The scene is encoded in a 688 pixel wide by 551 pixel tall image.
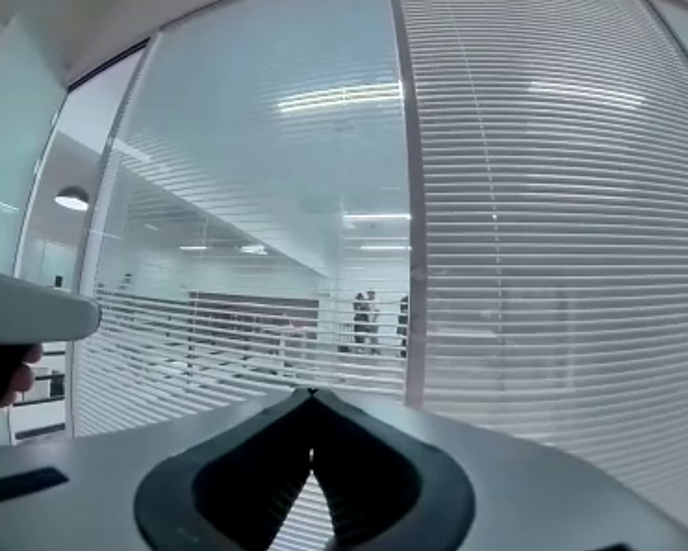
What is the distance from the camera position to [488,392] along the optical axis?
47.0 cm

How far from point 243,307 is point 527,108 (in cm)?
74.1

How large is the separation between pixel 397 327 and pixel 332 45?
0.684m

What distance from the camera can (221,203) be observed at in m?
0.591

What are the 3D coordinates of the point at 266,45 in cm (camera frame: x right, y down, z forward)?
(-20.1, -63.6, 60.7)

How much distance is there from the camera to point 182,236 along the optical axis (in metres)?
0.603

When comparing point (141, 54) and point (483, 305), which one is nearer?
point (483, 305)

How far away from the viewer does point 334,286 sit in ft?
1.769

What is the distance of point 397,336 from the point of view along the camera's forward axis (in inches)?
19.96

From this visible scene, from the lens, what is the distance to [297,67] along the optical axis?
585 millimetres

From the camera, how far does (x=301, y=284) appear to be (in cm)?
55.1

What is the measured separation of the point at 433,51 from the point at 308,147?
0.382 metres

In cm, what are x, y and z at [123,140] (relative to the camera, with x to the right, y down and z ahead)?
(-69.6, -42.5, 66.5)

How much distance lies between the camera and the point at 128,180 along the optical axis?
2.125 feet

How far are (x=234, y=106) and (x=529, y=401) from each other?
2.999 ft

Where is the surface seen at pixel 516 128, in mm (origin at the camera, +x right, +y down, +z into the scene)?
(363, -290, 493)

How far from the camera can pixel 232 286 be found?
57.4 centimetres

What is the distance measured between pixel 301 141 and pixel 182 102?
426 mm

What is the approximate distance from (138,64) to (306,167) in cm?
84.6

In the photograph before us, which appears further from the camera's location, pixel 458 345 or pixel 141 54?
pixel 141 54
